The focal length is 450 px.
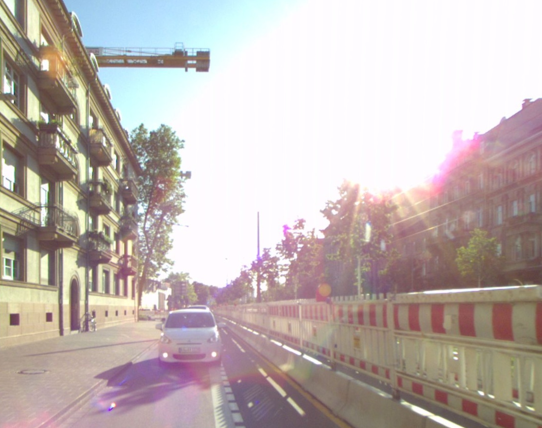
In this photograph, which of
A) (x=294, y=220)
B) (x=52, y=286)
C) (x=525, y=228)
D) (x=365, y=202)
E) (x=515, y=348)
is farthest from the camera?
(x=525, y=228)

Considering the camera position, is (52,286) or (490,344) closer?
(490,344)

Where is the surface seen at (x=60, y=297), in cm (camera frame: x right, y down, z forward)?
(-997, 377, 1955)

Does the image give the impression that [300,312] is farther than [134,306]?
No

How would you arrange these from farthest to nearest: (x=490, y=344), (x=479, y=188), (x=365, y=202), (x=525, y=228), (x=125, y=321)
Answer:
(x=479, y=188), (x=525, y=228), (x=125, y=321), (x=365, y=202), (x=490, y=344)

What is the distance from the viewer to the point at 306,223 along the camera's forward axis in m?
24.6

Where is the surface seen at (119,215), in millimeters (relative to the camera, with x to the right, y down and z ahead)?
(-11944, 53, 34179)

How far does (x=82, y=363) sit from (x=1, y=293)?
191 inches

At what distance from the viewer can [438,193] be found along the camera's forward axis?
6216 cm

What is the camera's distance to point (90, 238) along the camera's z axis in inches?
989

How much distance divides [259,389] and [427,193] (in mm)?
72187

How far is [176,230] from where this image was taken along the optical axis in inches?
2047

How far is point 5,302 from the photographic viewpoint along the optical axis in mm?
13942

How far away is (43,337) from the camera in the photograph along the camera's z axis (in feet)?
55.6

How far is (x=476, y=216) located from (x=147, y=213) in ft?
117

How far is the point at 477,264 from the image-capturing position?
85.0 feet

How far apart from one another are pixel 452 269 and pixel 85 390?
42.3 m

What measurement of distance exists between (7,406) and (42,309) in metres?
12.2

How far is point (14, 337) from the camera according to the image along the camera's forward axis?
14.3 m

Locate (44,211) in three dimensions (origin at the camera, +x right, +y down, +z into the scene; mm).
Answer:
(-9345, -200, 17584)

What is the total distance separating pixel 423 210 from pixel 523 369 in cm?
7607

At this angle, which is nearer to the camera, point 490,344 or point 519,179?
point 490,344

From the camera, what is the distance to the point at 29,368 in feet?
32.7
